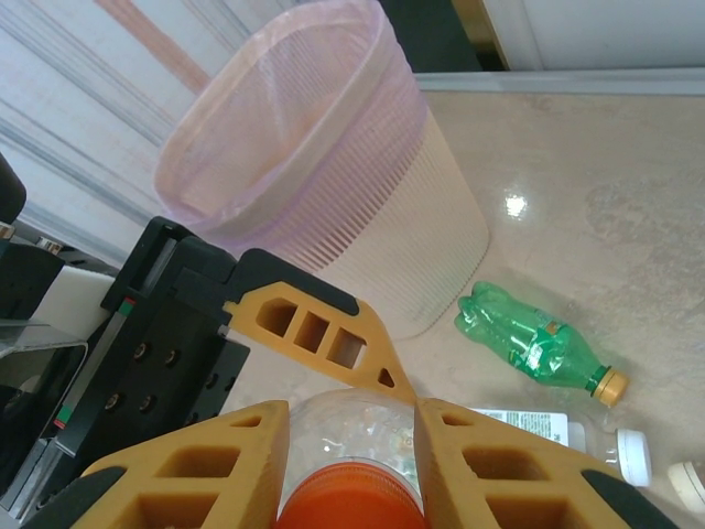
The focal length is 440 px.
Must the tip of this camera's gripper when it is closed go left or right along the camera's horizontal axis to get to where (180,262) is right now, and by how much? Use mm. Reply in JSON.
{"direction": "left", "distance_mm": 54}

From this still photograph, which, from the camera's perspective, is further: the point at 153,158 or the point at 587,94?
the point at 153,158

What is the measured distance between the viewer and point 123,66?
61.1 cm

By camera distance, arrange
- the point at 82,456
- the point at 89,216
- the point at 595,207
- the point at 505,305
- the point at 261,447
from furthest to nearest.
the point at 89,216 > the point at 595,207 > the point at 505,305 > the point at 82,456 > the point at 261,447

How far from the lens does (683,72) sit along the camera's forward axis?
0.501 meters

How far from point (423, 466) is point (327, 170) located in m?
0.255

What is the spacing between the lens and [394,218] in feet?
1.234

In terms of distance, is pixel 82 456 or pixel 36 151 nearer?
pixel 82 456

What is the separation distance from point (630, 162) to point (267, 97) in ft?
1.378

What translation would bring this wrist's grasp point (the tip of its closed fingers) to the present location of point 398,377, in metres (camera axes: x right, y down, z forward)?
(0.014, 0.001, 0.038)

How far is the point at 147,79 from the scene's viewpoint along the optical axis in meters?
0.635

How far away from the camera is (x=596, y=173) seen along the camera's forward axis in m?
0.498

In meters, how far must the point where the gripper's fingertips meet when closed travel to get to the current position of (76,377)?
0.098

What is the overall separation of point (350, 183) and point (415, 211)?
3.37 inches

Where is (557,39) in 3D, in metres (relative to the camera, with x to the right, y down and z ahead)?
(0.310, -0.332, 0.641)

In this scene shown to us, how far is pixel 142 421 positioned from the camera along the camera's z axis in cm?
14.3

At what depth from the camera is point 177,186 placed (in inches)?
17.58

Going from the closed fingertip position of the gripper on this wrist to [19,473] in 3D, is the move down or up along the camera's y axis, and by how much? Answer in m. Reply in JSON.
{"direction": "down", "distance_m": 0.031}

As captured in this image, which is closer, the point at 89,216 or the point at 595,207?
the point at 595,207

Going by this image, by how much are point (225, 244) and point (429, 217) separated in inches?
7.34

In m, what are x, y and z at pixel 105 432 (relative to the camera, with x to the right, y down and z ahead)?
(-0.075, 0.052, 0.131)

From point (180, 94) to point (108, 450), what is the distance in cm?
64.9

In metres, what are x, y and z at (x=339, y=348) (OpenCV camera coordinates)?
(-0.003, 0.028, 0.139)

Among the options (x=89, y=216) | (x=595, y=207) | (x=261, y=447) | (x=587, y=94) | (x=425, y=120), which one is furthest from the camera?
(x=89, y=216)

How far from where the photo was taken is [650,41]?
1.837 feet

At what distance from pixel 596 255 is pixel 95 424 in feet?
1.544

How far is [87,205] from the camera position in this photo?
63.5 cm
